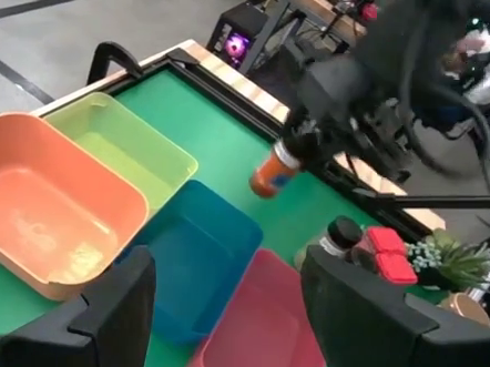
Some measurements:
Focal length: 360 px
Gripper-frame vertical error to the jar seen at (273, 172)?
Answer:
Shift 61 millimetres down.
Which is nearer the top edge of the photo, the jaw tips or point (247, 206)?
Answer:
Point (247, 206) is closer to the top edge than the jaw tips.
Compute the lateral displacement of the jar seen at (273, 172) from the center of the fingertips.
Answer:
Should be 88 millimetres right.
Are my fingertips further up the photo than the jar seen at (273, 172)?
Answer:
No.
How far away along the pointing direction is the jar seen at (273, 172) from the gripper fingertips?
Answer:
340 millimetres forward.
